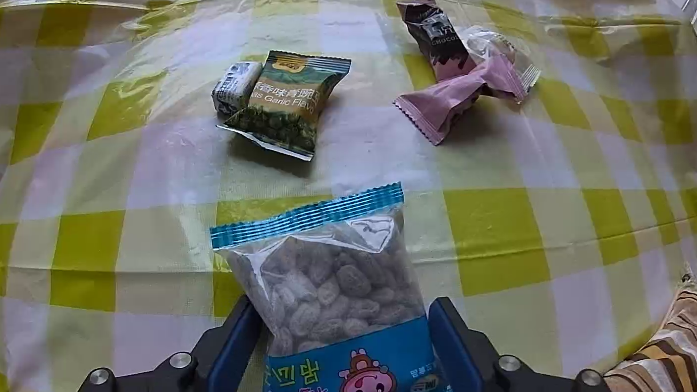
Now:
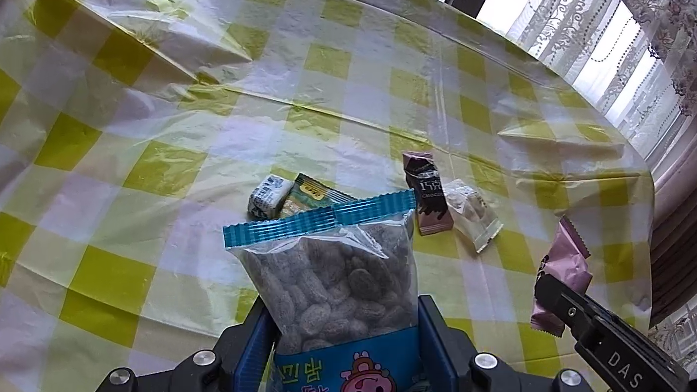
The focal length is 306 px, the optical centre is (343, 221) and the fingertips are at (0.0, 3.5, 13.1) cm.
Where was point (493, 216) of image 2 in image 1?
[527, 61]
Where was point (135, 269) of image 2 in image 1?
[105, 221]
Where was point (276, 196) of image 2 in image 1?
[242, 82]
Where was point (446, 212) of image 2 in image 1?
[467, 59]
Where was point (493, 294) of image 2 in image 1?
[547, 154]
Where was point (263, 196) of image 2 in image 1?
[226, 87]
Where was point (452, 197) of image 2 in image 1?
[472, 43]
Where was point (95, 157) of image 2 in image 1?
[59, 127]
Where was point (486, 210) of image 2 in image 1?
[517, 55]
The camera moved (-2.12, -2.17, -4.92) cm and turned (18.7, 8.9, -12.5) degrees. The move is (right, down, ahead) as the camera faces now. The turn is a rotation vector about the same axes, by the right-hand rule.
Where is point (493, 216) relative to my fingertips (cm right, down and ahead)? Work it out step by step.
Match in image 1: (527, 61)
Lens distortion: too large to triangulate
Depth by eye ≈ 28.7 cm
Right of the camera ≈ 15.3 cm
Down from the camera ≈ -0.5 cm
Offset = (right, down, depth) - fingertips = (15.3, -0.5, 28.7) - (0.0, 3.5, 13.1) = (15.3, -4.0, 15.6) cm
Would the fingertips close on that exact spot? no
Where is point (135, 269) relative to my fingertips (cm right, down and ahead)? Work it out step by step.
Match in image 1: (105, 221)
Lens distortion: too large to triangulate
Depth by eye ≈ 15.7 cm
Right of the camera ≈ -12.9 cm
Down from the camera ≈ 3.0 cm
Offset = (right, down, depth) - fingertips = (-12.9, 3.0, 15.7) - (0.0, 3.5, 13.1) = (-12.9, -0.5, 2.6) cm
Would the fingertips close on that exact spot? no
